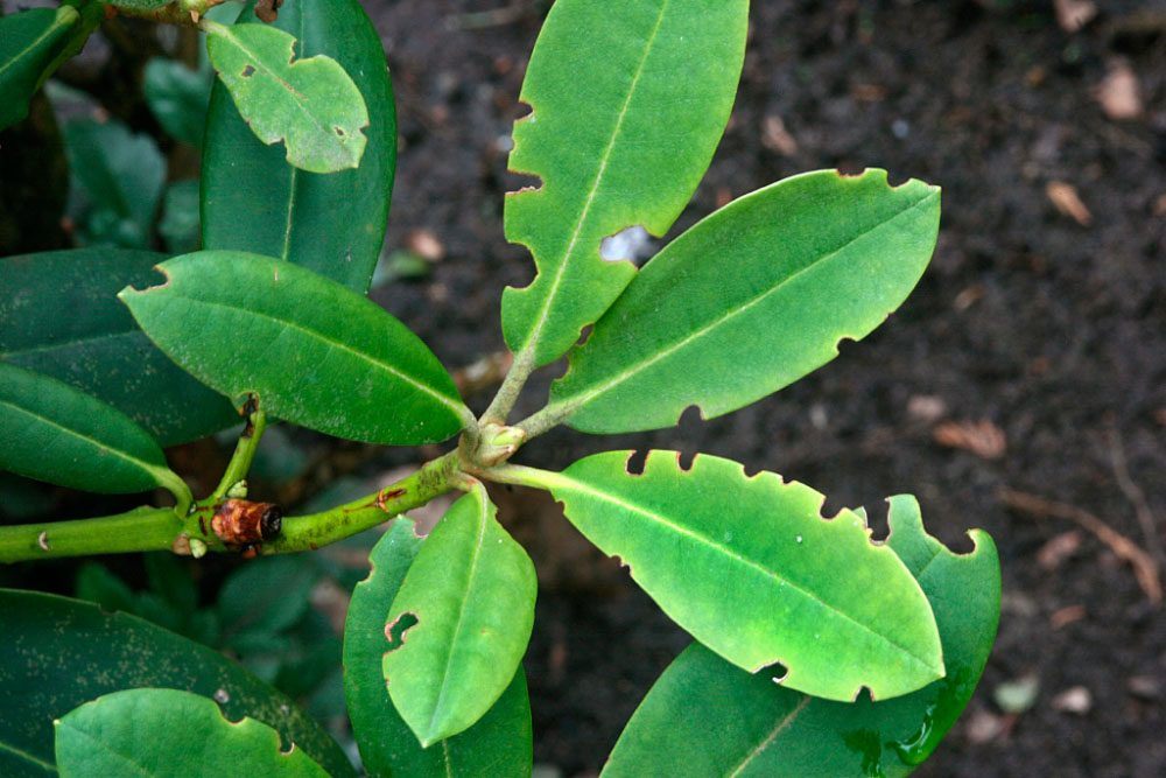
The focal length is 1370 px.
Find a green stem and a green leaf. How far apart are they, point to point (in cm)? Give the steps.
Green stem: at (366, 510), depth ≈ 31.5 cm
Green leaf: at (760, 570), depth ≈ 30.4 cm
Difference in the image plane ≈ 9.0 cm
Depth difference = 31.5 - 30.4 = 1.1 cm
Total distance = √(difference in the image plane² + depth difference²) = √(9.0² + 1.1²) = 9.1 cm
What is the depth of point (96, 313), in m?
0.37
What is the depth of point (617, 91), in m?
0.32
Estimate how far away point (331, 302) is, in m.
0.30
